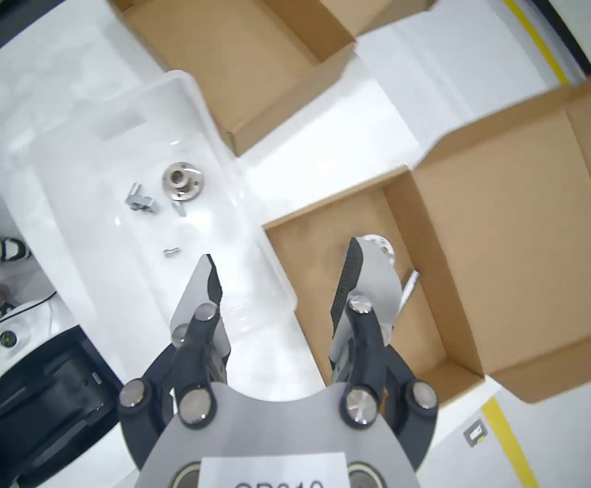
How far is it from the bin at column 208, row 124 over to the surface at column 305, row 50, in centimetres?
23.3 centimetres
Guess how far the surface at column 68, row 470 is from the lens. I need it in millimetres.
489 millimetres
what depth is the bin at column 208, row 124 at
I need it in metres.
0.250 metres
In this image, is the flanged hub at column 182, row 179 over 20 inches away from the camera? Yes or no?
no
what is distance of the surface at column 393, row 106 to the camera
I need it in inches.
14.2 inches
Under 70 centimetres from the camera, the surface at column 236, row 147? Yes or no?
yes
